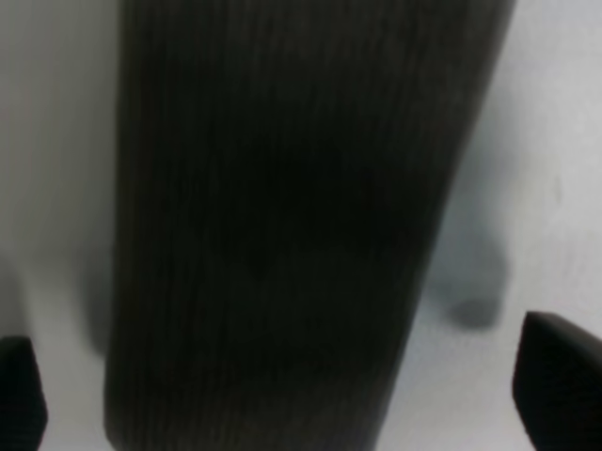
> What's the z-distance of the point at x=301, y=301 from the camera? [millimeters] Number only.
107
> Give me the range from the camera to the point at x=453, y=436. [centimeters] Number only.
12.6
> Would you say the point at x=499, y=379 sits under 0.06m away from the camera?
no
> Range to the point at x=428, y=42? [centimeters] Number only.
8.7
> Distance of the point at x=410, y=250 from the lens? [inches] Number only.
4.1
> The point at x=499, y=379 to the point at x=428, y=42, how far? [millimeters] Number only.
69
